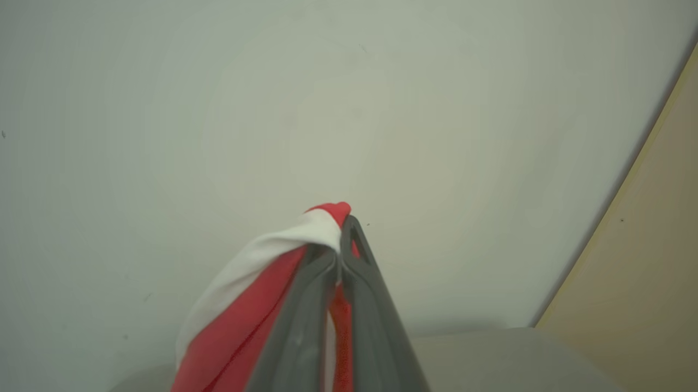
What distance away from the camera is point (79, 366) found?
0.457 meters

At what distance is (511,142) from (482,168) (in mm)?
72

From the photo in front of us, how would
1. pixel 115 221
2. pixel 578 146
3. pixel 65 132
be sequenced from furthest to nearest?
pixel 578 146, pixel 115 221, pixel 65 132

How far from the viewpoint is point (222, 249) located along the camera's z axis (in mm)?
456

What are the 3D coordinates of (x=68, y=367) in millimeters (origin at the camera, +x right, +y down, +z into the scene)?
(-518, 277, 451)

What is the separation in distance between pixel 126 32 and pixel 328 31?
0.817 ft

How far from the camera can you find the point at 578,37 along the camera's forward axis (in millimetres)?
435

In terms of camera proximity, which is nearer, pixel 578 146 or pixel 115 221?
pixel 115 221

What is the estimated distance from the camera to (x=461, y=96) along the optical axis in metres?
0.448

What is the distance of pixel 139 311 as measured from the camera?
454mm

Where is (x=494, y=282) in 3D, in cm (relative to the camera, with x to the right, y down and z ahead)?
(37.0, 17.1, 68.6)

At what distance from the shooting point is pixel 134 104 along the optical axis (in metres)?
0.338

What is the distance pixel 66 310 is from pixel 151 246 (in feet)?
0.614

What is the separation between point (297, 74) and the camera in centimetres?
37.5

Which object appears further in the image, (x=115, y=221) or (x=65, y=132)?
(x=115, y=221)

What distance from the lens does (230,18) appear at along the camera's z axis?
1.075ft

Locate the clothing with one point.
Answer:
(245, 305)

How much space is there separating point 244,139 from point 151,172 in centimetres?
14.0
